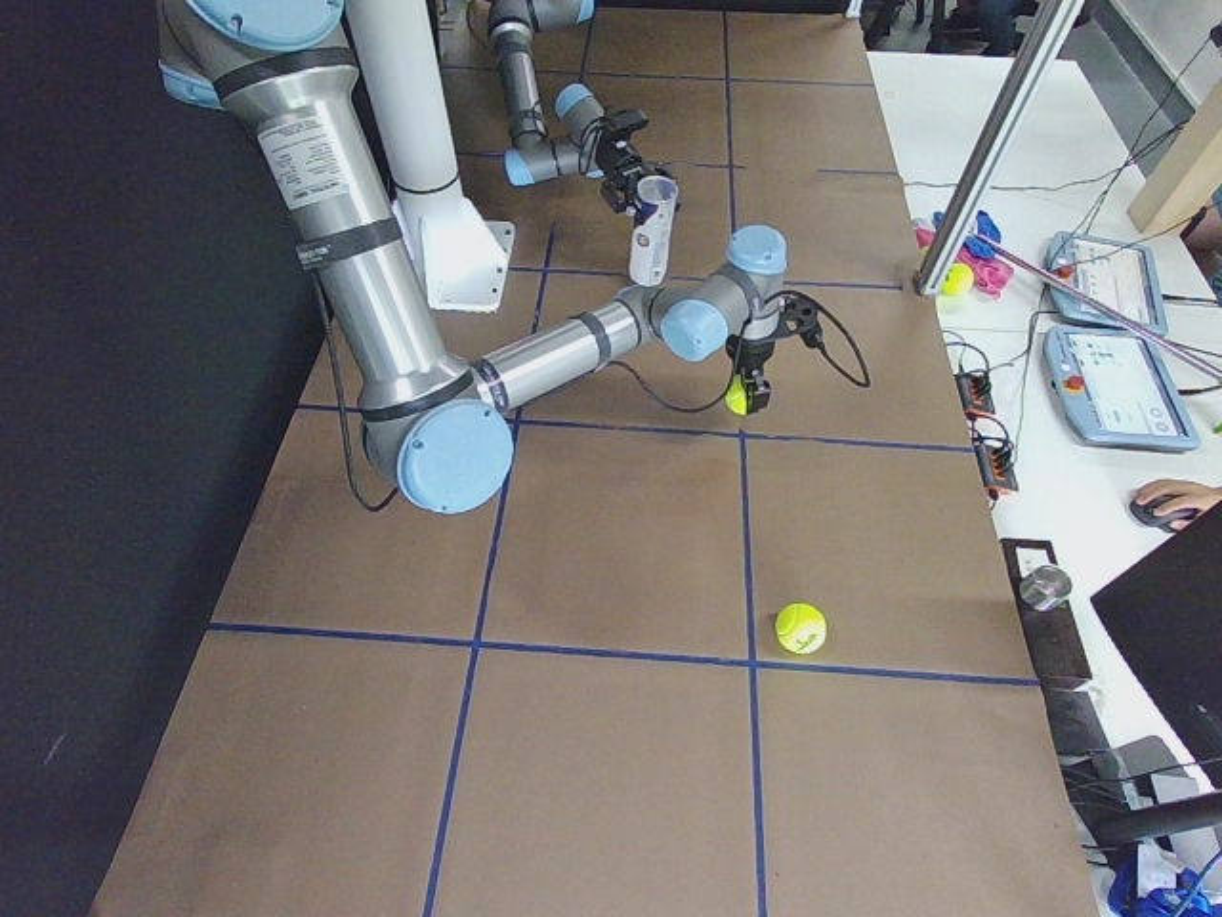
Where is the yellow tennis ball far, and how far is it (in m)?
(800, 629), 0.978 m
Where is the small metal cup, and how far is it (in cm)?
(1041, 587), 108.4 cm
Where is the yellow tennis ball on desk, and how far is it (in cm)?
(959, 279), 155.6 cm
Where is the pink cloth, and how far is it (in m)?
(993, 276), 1.604 m
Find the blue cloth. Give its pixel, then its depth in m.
(988, 230), 1.708 m
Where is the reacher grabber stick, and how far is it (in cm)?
(1194, 354), 147.0 cm
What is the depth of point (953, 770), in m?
0.930
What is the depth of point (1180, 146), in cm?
160.9
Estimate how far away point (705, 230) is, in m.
1.568
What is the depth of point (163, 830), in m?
0.891
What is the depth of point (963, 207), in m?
1.273
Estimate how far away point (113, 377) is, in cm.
90.8
